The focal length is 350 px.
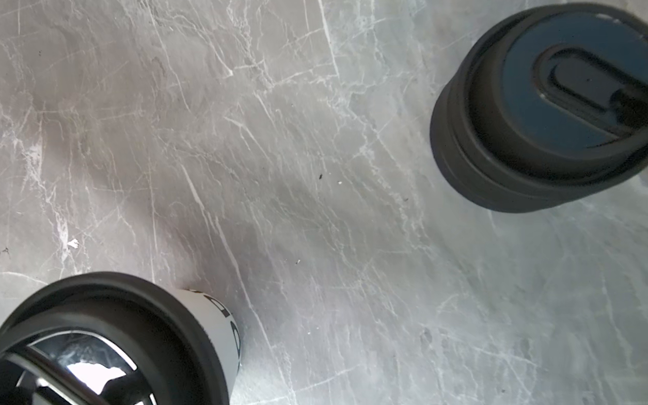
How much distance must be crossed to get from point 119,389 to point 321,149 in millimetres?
170

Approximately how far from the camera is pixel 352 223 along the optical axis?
0.725 ft

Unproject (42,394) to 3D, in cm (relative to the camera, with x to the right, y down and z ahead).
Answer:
(-8.1, 5.2, 8.3)

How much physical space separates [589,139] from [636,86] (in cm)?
2.9

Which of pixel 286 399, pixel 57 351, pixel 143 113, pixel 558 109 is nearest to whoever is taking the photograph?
pixel 57 351

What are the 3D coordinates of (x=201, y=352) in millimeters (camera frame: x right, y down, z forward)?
(-39, 44, 101)

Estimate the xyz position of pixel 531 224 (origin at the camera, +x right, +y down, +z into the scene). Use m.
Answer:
(0.113, 0.013, 0.227)

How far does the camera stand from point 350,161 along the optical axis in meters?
0.227

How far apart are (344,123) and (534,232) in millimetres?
122

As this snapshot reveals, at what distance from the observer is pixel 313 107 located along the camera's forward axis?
0.230m

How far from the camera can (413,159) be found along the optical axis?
0.229 metres

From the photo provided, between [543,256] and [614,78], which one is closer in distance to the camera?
[614,78]

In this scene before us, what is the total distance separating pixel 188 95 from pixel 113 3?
0.090 meters

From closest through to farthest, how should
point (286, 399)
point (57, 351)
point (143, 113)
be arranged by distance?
1. point (57, 351)
2. point (286, 399)
3. point (143, 113)

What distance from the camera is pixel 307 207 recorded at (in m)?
0.221

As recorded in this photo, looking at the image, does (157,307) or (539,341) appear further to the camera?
(539,341)

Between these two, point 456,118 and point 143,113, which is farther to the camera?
point 143,113

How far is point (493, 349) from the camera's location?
0.708 ft

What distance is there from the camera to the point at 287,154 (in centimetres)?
22.5

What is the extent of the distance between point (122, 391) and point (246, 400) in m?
0.129

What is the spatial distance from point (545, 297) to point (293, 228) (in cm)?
14.4

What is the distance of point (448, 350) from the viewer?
21.4 cm

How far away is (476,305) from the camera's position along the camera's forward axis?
21.9 cm
